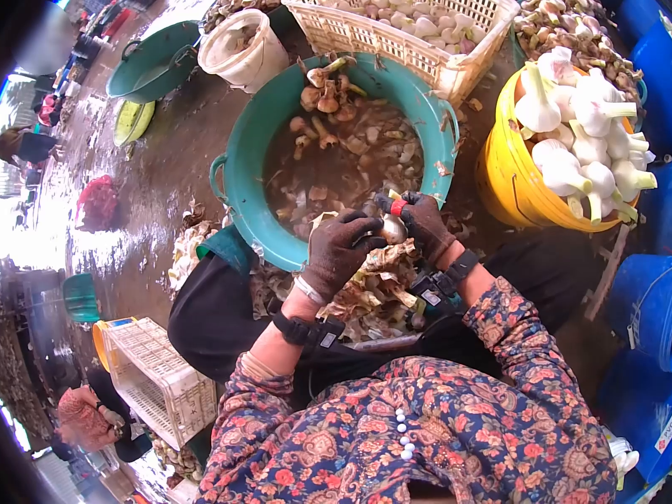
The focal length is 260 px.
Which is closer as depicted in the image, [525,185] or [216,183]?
[525,185]

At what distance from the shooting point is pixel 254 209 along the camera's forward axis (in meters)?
0.63

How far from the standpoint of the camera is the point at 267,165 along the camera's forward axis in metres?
0.69

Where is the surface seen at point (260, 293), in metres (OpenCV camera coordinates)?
(-0.227, 0.124, 0.750)

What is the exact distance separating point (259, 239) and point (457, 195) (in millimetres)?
512

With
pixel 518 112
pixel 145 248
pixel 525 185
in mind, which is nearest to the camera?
pixel 518 112

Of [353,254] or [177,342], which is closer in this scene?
[353,254]

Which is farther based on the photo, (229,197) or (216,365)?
(229,197)

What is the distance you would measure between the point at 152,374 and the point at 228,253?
58.3 cm

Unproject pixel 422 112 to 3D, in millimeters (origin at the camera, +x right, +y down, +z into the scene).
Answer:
(193, -327, 515)

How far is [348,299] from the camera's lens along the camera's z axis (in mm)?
531

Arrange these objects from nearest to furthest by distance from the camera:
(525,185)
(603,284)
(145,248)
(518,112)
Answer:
(518,112) < (525,185) < (603,284) < (145,248)

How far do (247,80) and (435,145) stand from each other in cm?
61.8

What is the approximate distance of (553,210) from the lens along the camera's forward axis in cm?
27.8

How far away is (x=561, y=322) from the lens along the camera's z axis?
294 millimetres

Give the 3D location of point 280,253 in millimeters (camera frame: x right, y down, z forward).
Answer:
(-129, 3, 597)

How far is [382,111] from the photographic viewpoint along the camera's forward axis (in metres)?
0.60

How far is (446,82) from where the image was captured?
0.44 meters

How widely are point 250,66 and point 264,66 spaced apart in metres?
0.05

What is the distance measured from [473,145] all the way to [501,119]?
1.093 feet

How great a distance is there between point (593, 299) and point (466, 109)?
0.63 m

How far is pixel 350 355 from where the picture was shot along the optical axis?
42.4cm

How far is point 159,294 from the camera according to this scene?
0.99 metres
